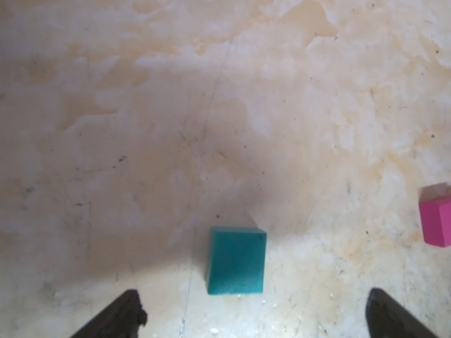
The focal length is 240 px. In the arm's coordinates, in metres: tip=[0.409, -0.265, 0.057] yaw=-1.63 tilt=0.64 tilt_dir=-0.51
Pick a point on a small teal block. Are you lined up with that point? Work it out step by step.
Small teal block: pixel (235, 266)
Spot straight below the gripper: (234, 278)
Gap right in the image ≈ 0.001 m
Gap up in the image ≈ 0.005 m
Image right, in the arm's axes = (cos(yaw), sin(yaw)) = (cos(-1.63), sin(-1.63)) = (-0.059, -0.998)
Image up, in the arm's axes = (-sin(yaw), cos(yaw)) = (0.998, -0.059)
Move = gap right × image right + gap up × image up = 0.001 × (-0.059, -0.998) + 0.005 × (0.998, -0.059) = (0.005, -0.001) m
New position = tip + move = (0.409, -0.265) + (0.005, -0.001) = (0.414, -0.266) m
Length of the move = √(0.005² + (-0.001)²) = 0.005 m
Lined up (within 0.02 m)? 0.005 < 0.02, so yes
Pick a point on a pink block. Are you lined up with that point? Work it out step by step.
Pink block: pixel (445, 213)
Spot straight below the gripper: (234, 278)
Gap right in the image ≈ 0.156 m
Gap up in the image ≈ 0.026 m
Image right, in the arm's axes = (cos(yaw), sin(yaw)) = (cos(-1.63), sin(-1.63)) = (-0.059, -0.998)
Image up, in the arm's axes = (-sin(yaw), cos(yaw)) = (0.998, -0.059)
Move = gap right × image right + gap up × image up = 0.156 × (-0.059, -0.998) + 0.026 × (0.998, -0.059) = (0.017, -0.157) m
New position = tip + move = (0.409, -0.265) + (0.017, -0.157) = (0.426, -0.422) m
Length of the move = √(0.017² + (-0.157)²) = 0.158 m
Lined up (within 0.02 m)? 0.158 ≥ 0.02, so no
